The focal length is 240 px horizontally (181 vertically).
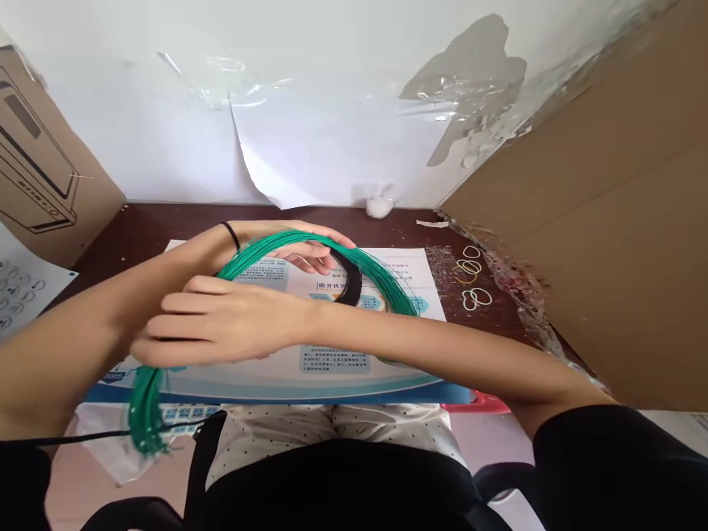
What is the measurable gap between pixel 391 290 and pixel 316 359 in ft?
0.515

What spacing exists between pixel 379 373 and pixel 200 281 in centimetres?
23.5

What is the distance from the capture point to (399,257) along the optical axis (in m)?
0.403

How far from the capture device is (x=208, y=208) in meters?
0.429

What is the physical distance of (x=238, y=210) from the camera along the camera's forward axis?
447 millimetres

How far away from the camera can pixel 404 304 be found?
1.130 ft

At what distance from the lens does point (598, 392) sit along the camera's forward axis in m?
0.196

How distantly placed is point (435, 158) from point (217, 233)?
1.209 feet

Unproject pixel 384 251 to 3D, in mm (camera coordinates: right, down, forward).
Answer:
(49, -31, 405)

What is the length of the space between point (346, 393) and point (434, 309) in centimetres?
18.4

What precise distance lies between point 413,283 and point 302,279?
17.0cm

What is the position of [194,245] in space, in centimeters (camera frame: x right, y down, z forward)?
(-15.5, -2.6, 21.2)

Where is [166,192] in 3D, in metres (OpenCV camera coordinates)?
(-0.331, -0.172, 0.381)

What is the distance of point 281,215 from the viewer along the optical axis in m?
0.464

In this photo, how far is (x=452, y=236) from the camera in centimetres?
46.2

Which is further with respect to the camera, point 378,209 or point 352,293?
point 378,209

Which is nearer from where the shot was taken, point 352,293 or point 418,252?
point 352,293

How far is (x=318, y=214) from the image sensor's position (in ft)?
1.515

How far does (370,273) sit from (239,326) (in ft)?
0.736

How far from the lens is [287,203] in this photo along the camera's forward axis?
0.395m
